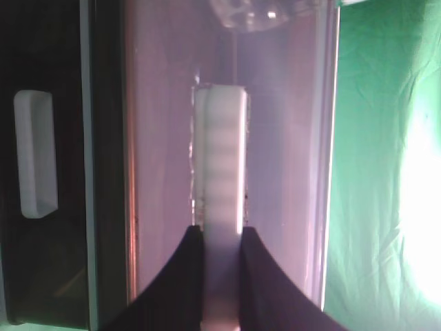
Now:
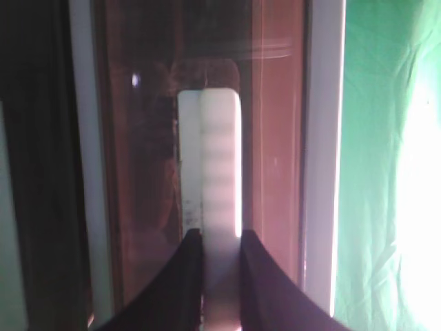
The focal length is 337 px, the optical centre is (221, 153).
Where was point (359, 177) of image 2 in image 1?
[369, 173]
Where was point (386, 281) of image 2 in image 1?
[391, 258]
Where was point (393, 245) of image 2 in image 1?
[397, 228]
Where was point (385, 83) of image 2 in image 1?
[391, 100]
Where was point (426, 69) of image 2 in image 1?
[425, 90]
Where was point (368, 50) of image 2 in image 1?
[378, 75]
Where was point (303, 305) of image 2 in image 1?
on the gripper
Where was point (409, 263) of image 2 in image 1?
[410, 244]
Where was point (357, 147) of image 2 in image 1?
[368, 149]
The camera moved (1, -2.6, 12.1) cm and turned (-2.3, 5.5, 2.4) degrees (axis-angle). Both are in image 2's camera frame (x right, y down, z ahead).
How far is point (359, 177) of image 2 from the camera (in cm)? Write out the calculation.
Same point in image 1: (369, 173)
Lens distortion: small
Without the rotation = (369, 173) rotated by (2.3, -5.5, -2.4) degrees = (332, 154)
Parallax in x = 332 - 359 = -27 px
Pixels from centre = 332 - 221 = 111 px
Depth = (focal length * move right - pixels from centre * move ahead) / parallax = (337 * 1 - 111 * 12.1) / (-27) = (337 - 1343.1) / (-27) = -1006.1 / (-27) = 37.3 cm
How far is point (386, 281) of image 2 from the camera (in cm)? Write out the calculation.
Same point in image 1: (391, 258)
Lens distortion: small
Without the rotation = (391, 258) rotated by (2.3, -5.5, -2.4) degrees = (354, 233)
Parallax in y = 233 - 281 = -48 px
Pixels from centre = 233 - 153 = 80 px
Depth = (focal length * move down - pixels from centre * move ahead) / parallax = (337 * (-2.6) - 80 * 12.1) / (-48) = (-876.2 - 968) / (-48) = -1844.2 / (-48) = 38.4 cm
